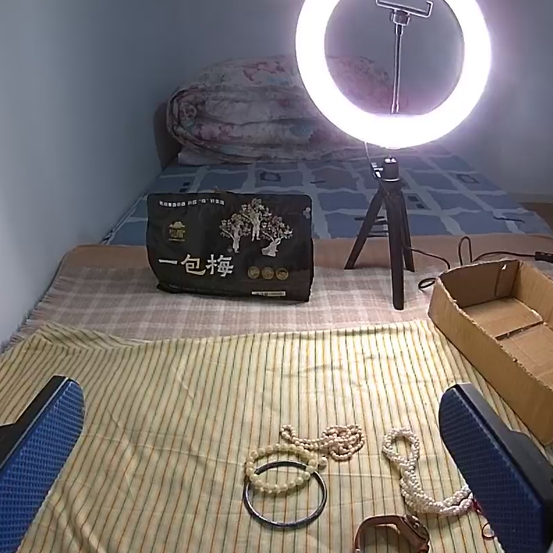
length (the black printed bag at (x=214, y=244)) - 9 inches.
